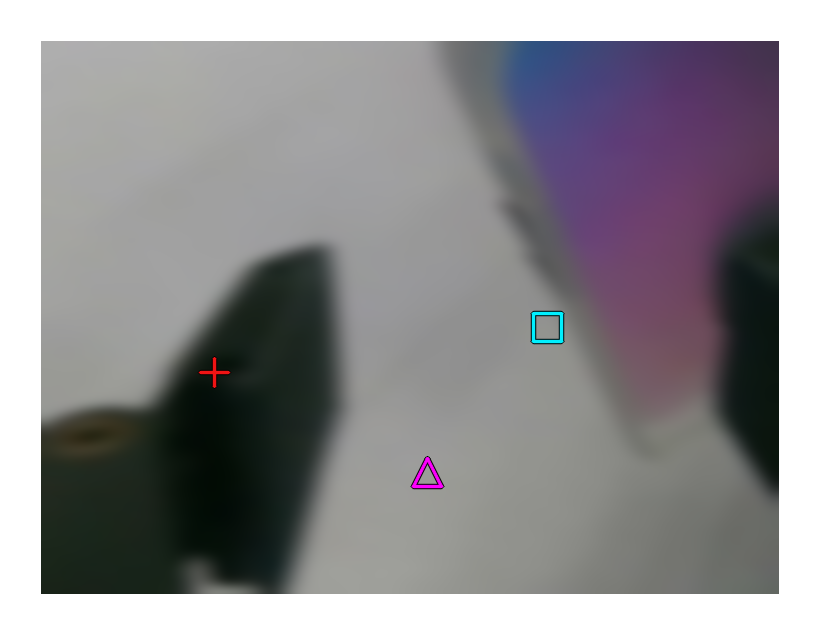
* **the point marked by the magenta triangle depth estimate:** 26 centimeters
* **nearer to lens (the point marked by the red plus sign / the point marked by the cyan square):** the point marked by the red plus sign
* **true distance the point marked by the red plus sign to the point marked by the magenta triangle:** 18 centimeters
